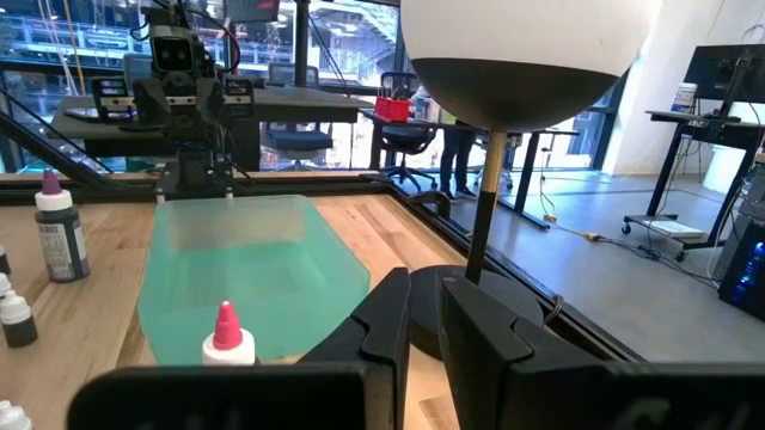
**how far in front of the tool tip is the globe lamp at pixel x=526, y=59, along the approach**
Approx. 7.2 inches

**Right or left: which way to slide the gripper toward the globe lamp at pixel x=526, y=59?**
Right

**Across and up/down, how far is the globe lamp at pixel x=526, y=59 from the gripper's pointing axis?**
3.2 inches right / 2.5 inches up

